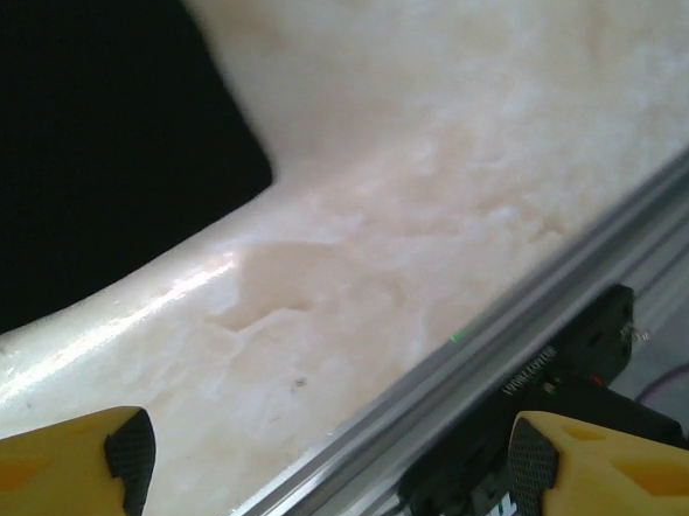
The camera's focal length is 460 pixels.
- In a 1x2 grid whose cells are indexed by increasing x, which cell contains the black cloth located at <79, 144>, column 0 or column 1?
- Column 0.
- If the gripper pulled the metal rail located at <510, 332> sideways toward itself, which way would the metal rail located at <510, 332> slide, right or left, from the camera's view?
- Left.
